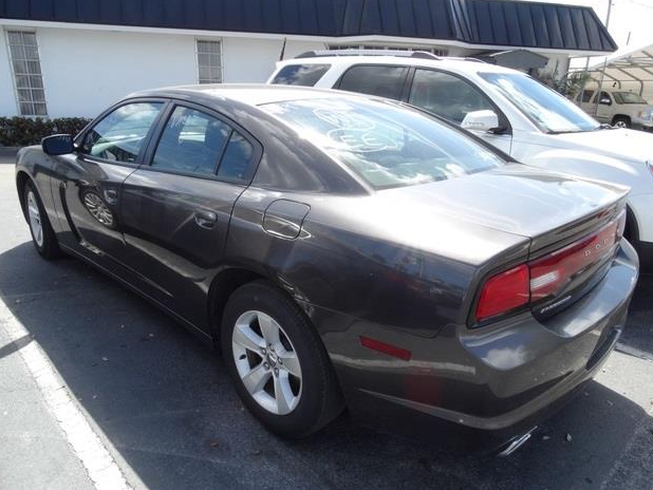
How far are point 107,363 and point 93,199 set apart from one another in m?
1.14

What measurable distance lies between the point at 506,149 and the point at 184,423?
11.6 ft

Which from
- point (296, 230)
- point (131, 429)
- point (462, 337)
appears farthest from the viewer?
point (131, 429)

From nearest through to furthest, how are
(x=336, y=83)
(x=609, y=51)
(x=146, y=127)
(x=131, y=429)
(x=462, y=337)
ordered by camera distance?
(x=462, y=337)
(x=131, y=429)
(x=146, y=127)
(x=336, y=83)
(x=609, y=51)

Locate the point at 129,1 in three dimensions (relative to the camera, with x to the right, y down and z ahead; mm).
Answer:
(-4743, -5862, 12541)

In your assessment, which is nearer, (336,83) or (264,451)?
(264,451)

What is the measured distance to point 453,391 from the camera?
182cm

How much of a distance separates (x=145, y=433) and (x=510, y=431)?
67.4 inches

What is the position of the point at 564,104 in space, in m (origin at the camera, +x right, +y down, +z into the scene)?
(2.39, -1.42, 5.21)

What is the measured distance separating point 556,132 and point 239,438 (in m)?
3.70

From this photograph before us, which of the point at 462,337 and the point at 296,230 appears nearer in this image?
the point at 462,337

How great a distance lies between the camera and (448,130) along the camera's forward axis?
3232mm

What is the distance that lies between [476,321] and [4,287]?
3954 mm

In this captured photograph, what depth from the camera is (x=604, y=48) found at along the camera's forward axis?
1537cm

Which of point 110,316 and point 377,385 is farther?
point 110,316

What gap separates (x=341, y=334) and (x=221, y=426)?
3.31 feet

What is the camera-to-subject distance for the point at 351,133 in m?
2.69

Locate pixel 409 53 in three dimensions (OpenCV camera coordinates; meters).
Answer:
(0.92, -2.13, 5.78)

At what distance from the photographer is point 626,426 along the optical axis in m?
2.66

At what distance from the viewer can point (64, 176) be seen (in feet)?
12.8

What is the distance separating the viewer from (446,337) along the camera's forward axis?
1.78 m

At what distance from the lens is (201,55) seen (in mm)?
13748

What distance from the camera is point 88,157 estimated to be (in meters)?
3.77
